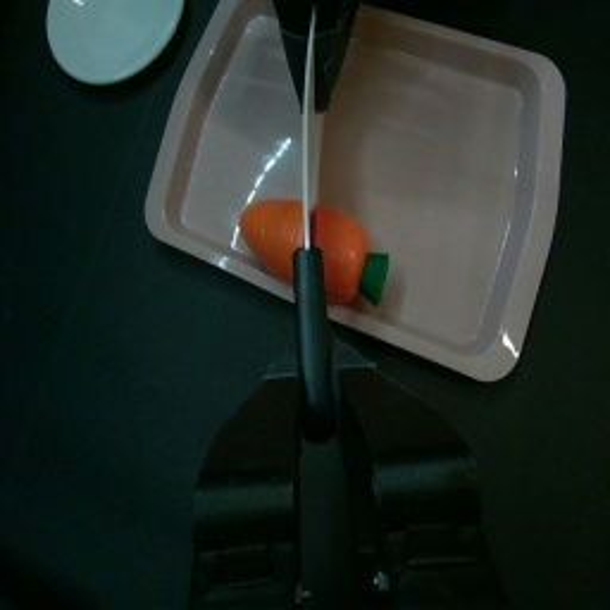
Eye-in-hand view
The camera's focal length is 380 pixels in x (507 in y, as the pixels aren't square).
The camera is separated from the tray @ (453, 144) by 0.217 m.
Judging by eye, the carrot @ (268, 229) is 0.192 m from the camera.
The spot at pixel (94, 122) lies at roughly 0.248 m from the camera.
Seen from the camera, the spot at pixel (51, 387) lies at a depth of 0.215 m.
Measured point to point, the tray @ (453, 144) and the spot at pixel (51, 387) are 0.258 m apart.
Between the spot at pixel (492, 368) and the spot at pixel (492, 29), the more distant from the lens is the spot at pixel (492, 29).
